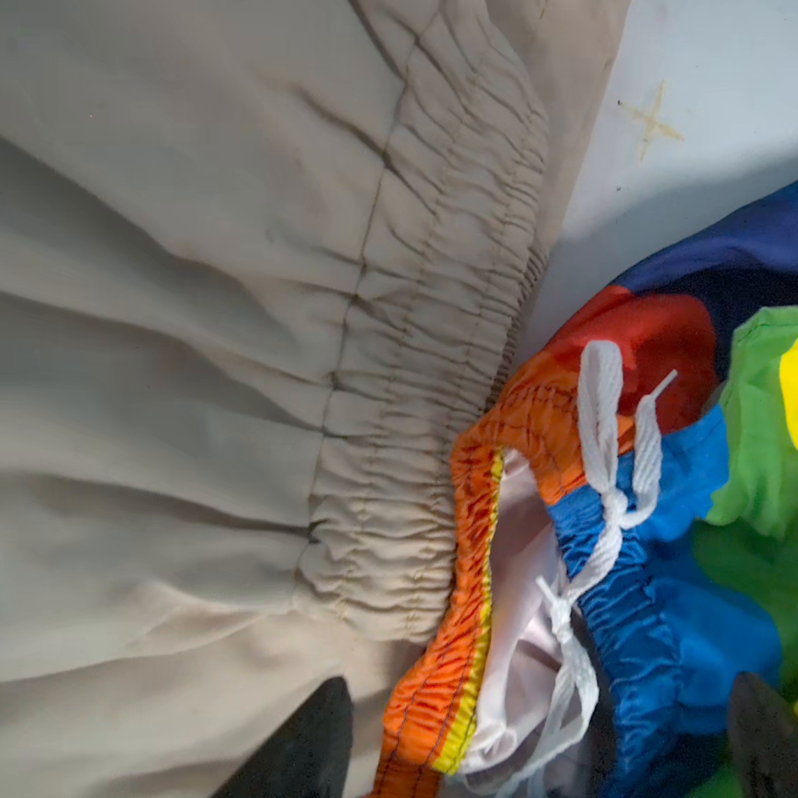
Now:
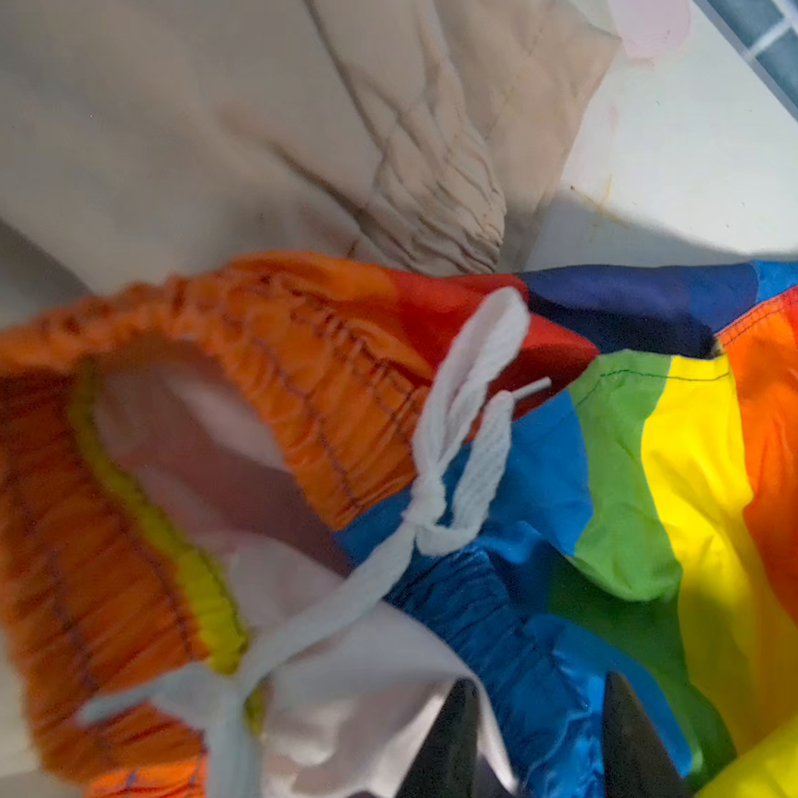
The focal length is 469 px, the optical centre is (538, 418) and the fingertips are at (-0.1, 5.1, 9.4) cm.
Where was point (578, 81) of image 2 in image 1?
out of view
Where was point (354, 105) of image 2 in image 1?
[365, 30]
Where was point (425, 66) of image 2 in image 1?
out of view
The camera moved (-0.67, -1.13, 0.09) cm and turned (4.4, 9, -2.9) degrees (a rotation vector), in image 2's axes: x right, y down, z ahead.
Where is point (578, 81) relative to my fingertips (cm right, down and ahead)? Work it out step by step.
In image 1: out of view, so can't triangulate
Estimated depth ~ 19.0 cm
Right of the camera ~ 1.6 cm
Down from the camera ~ -12.8 cm
From the fingertips = (right, down, depth) - fingertips = (1.6, -12.8, 19.0) - (-0.1, 5.1, 9.4) = (1.7, -17.9, 9.6) cm
Would the fingertips close on that exact spot? no
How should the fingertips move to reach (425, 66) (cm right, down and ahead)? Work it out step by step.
In image 1: out of view, so can't triangulate
Estimated depth ~ 14.3 cm
Right of the camera ~ -3.4 cm
Down from the camera ~ -10.1 cm
From the fingertips = (right, down, depth) - fingertips = (-3.4, -10.1, 14.3) - (-0.1, 5.1, 9.4) = (-3.3, -15.2, 4.9) cm
Would the fingertips close on that exact spot? no
